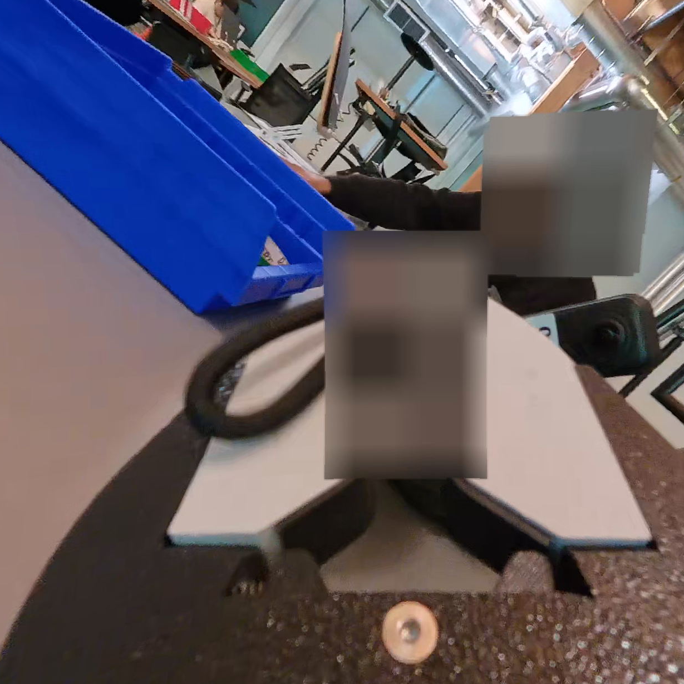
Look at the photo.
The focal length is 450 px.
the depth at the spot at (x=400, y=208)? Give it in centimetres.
Roughly 87.2 cm from the viewpoint.
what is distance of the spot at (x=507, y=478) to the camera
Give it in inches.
I'd estimate 2.7 in.
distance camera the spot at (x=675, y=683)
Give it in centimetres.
It's about 4.2 cm away.
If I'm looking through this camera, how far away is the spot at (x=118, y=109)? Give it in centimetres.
It's 32.1 cm away.
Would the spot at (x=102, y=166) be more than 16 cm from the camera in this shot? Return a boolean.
true
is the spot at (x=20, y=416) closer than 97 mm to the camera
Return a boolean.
false
